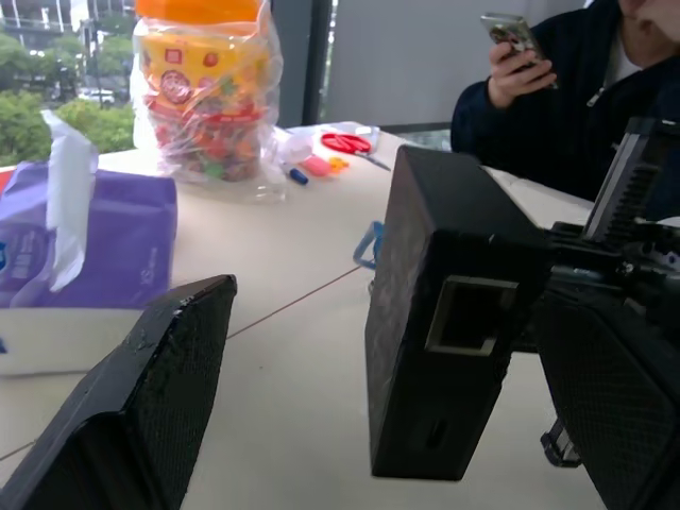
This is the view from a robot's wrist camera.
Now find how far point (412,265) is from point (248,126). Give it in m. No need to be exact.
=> 0.38
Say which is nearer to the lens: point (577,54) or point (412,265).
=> point (412,265)
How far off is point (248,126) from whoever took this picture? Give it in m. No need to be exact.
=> 0.42
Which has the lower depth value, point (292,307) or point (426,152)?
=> point (426,152)
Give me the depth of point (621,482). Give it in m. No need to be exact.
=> 0.07
